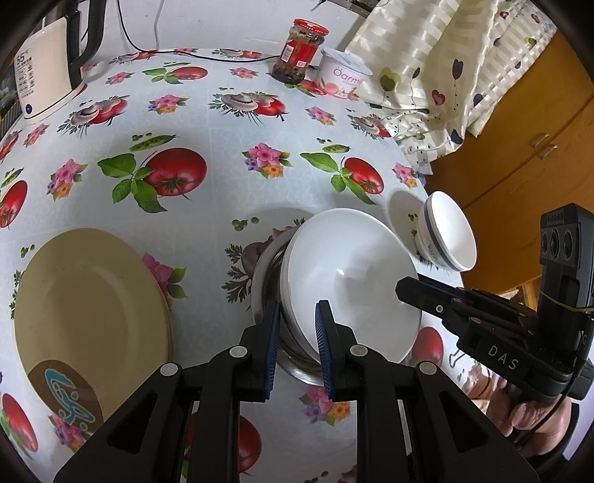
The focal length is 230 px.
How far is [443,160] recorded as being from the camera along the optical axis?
2.717 ft

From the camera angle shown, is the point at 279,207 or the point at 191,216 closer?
the point at 191,216

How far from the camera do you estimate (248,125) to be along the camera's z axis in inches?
10.39

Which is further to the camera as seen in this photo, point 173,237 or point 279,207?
point 279,207

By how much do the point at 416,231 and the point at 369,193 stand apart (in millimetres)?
82

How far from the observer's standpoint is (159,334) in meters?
0.121

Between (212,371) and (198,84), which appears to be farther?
(198,84)

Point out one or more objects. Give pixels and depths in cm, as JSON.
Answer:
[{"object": "counter", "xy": [208, 208], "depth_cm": 19.8}, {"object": "steel bowl", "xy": [267, 282], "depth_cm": 15.0}]

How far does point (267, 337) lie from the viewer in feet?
0.281

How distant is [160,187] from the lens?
18.7 centimetres

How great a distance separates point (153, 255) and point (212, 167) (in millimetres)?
110

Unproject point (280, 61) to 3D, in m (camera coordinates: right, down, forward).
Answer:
(-0.029, -0.351, 0.320)

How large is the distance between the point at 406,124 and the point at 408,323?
608 millimetres

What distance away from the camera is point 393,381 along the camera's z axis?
0.064 m

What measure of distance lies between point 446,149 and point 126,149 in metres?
0.709

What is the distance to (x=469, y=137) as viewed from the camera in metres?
0.677

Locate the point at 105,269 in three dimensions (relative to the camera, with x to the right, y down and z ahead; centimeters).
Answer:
(-13.5, 1.4, 12.0)

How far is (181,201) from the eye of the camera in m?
0.191
